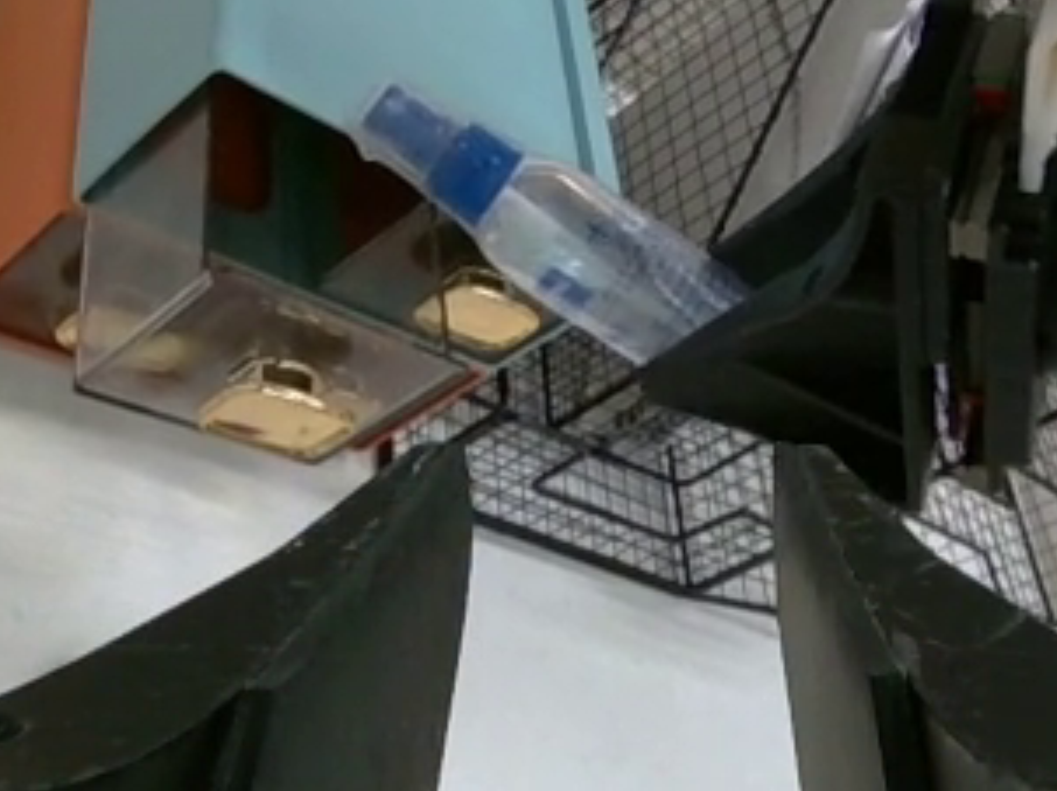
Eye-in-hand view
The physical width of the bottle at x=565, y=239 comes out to 31 mm.
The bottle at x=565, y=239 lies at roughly 335 mm from the camera.
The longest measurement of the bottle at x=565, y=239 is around 97 mm.
